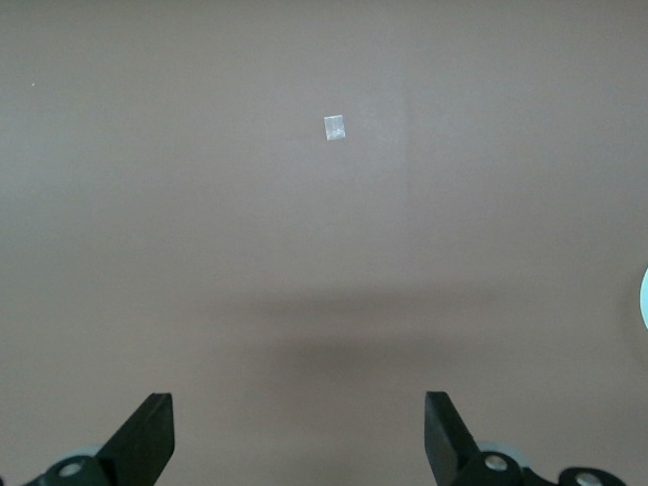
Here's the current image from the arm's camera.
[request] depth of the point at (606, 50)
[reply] about 508 millimetres
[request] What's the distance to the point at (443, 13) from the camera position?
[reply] about 521 millimetres
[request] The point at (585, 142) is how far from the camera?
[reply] about 524 millimetres
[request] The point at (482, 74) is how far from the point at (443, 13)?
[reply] about 88 millimetres
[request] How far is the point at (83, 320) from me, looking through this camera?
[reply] about 617 millimetres
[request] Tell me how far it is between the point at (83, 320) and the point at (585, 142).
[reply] about 721 millimetres
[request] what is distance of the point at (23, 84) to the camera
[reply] about 583 millimetres
